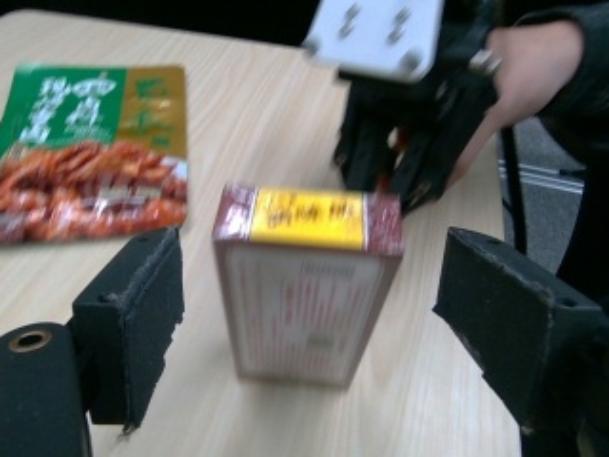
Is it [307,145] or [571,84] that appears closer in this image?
[571,84]

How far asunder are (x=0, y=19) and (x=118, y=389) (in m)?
0.617

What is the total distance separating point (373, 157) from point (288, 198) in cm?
8.9

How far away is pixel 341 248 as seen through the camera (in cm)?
14.4

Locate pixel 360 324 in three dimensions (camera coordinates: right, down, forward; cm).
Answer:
(2.3, 4.0, 17.5)

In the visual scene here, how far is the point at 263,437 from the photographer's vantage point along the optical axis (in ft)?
0.648

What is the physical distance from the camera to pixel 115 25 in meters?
0.487

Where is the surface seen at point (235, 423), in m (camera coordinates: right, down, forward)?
(-0.034, 0.096, 0.200)

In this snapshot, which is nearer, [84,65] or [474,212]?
[474,212]

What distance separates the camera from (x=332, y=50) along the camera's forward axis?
17.2 centimetres

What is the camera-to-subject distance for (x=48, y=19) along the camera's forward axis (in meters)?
0.491

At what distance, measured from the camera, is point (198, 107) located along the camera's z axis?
14.93 inches

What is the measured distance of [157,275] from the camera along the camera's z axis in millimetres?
77

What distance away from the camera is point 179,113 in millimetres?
365

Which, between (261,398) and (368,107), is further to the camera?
(368,107)

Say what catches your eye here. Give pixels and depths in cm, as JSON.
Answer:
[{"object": "box", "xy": [305, 280], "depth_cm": 15.7}]

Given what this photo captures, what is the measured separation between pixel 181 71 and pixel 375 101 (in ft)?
0.871

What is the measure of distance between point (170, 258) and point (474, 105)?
0.577 ft
